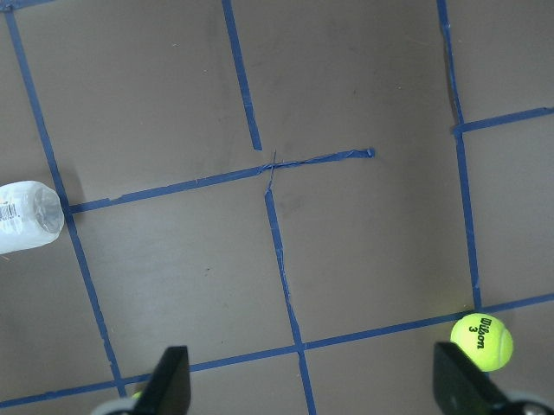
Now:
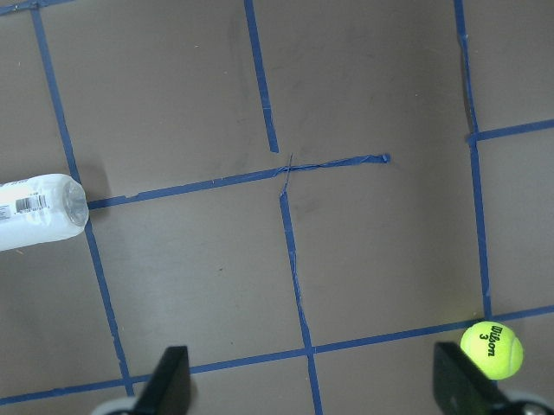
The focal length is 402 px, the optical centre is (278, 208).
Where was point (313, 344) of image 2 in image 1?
[304, 341]
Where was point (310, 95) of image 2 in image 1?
[292, 91]
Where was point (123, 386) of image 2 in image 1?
[115, 388]
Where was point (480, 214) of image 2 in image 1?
[468, 206]
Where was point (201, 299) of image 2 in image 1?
[189, 299]
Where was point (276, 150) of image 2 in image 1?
[259, 148]
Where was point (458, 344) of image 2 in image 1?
[448, 337]
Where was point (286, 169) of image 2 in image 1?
[271, 167]
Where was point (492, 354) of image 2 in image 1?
[481, 346]
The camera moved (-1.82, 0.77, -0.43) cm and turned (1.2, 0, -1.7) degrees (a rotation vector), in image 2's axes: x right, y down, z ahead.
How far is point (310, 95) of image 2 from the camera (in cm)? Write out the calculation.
Match in image 1: (292, 91)
Lens distortion: small
With the camera's turn undone = (292, 91) rotated by (-1.2, 0, 1.7) degrees = (295, 101)
Parallax in x = 295 − 310 = -15 px
Pixels from centre = 295 − 278 = 17 px
Depth = (focal length × move right − pixels from centre × move ahead) ÷ parallax = (402 × (-1.82) − 17 × (-0.43)) ÷ (-15) = (-731.64 − (-7.31)) ÷ (-15) = -724.33 ÷ (-15) = 48.3 cm
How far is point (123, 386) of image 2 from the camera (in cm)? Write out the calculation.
Match in image 1: (115, 388)
Lens distortion: small
With the camera's turn undone = (115, 388) rotated by (-1.2, 0, 1.7) degrees = (108, 393)
Parallax in x = 108 − 123 = -15 px
Pixels from centre = 108 − 278 = -170 px
Depth = (focal length × move right − pixels from centre × move ahead) ÷ parallax = (402 × (-1.82) − (-170) × (-0.43)) ÷ (-15) = (-731.64 − 73.1) ÷ (-15) = -804.74 ÷ (-15) = 53.6 cm
